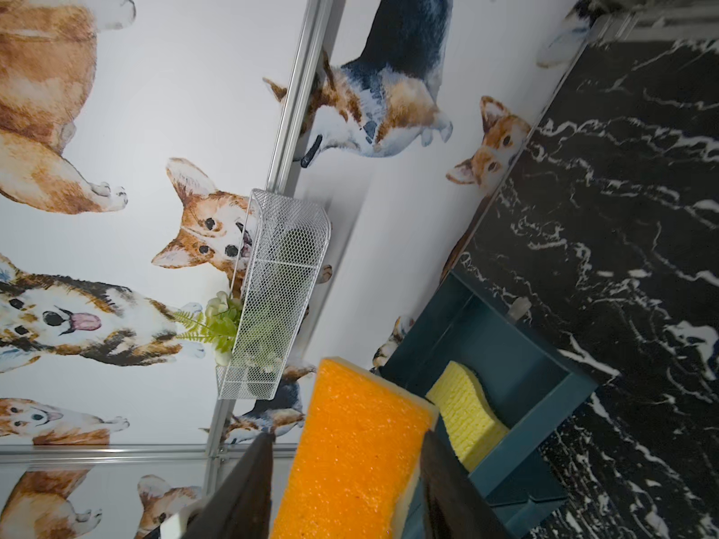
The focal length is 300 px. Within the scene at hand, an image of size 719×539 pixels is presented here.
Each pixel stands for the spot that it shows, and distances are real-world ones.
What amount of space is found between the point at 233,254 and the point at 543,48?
2.111 ft

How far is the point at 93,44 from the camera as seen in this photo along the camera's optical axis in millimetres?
384

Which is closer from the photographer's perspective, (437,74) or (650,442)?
(650,442)

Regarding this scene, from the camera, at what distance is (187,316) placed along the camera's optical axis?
2.061 feet

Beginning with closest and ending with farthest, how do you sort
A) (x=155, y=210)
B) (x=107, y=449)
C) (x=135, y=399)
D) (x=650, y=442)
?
(x=650, y=442) → (x=155, y=210) → (x=135, y=399) → (x=107, y=449)

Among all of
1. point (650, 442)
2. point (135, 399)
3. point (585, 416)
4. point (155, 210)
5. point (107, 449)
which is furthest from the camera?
point (107, 449)

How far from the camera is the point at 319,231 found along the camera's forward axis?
0.465 metres

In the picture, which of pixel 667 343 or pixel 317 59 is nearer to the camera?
pixel 667 343

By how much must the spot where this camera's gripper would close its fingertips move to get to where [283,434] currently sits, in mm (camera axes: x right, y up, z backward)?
(-239, -434, -842)

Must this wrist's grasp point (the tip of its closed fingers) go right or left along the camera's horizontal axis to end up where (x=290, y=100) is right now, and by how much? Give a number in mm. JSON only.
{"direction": "left", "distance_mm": 99}

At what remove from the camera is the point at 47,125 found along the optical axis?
1.359 ft

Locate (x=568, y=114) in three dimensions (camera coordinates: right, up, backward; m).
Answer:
(0.337, 0.234, -0.505)

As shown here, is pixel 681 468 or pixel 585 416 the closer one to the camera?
pixel 681 468

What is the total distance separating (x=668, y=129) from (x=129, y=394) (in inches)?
42.50

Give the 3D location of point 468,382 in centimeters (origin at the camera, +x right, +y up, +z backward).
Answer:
(13.4, -13.1, -37.7)

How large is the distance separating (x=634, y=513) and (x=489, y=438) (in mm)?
182

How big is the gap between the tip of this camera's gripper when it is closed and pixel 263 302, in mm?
424

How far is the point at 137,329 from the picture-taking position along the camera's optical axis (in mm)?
617

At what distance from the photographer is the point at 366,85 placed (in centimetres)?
49.4

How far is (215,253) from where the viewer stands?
1.873ft

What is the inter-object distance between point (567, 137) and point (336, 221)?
410 mm

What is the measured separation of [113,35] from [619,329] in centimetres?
73.9

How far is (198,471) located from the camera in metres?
0.817

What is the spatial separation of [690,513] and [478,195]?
0.507 metres

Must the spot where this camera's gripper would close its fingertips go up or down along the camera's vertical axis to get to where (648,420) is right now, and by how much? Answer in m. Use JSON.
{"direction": "down", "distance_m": 0.107}

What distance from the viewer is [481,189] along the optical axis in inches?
25.22

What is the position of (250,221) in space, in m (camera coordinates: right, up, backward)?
(-0.205, 0.083, -0.555)
